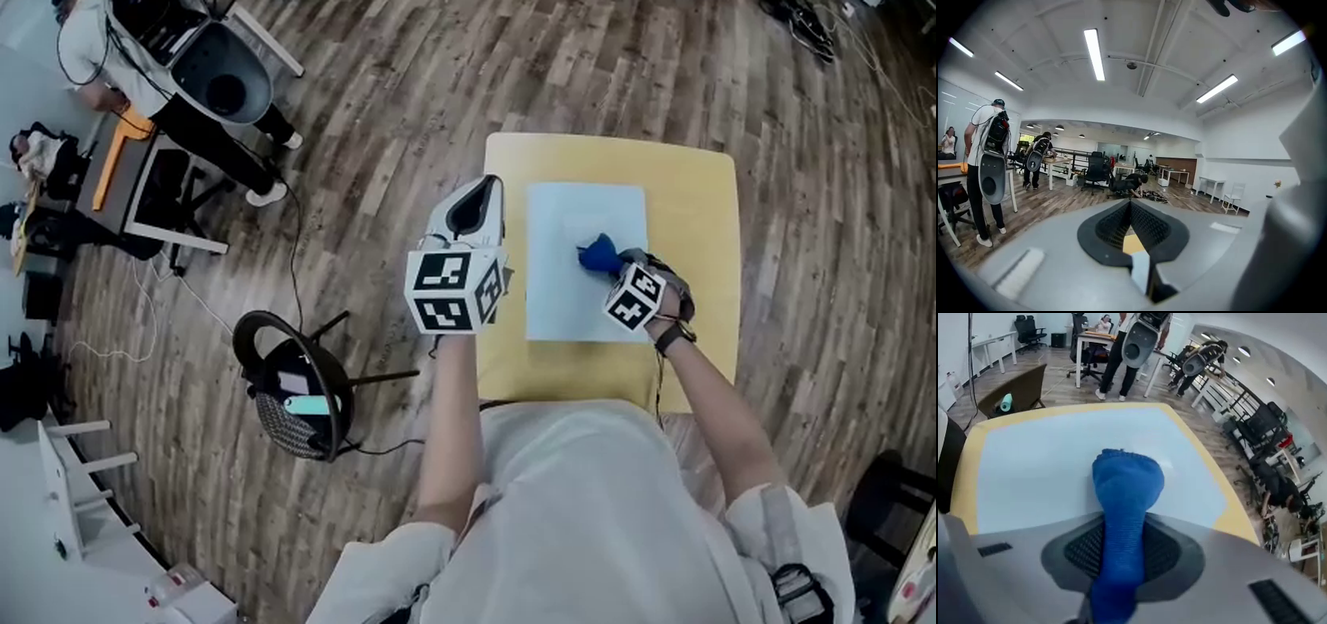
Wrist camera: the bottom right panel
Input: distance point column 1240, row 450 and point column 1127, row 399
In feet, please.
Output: 8.2 ft.
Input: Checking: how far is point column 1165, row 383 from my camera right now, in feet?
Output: 8.4 ft.
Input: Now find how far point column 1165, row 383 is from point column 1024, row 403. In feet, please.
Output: 10.1 ft.
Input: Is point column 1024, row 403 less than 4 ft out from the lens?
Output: Yes.
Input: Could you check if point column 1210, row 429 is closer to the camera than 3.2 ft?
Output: No.
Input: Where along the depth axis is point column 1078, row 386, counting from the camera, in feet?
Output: 4.7 ft.
